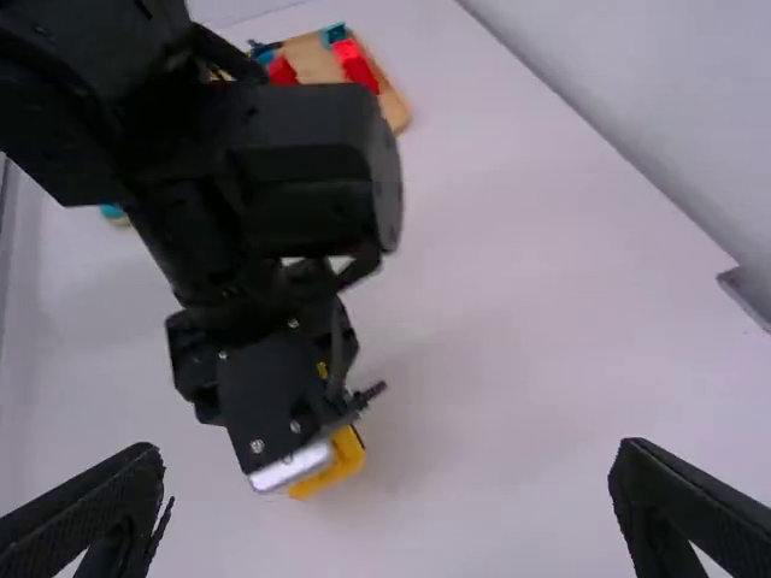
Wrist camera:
Q1. How far left/right must the TCP travel to sit in line with the boxy yellow block in cm? A rough figure will do. Use signs: + is right.
A1. -3

Q2. how far ahead of the gripper tips is the boxy yellow block along its axis
Give it in cm. A rough figure will do.
A2. 17

Q3. The boxy yellow block: how far above or below the gripper axis, as the wrist camera sees it in cm? A rough figure will do. Positive means down.
A3. 18

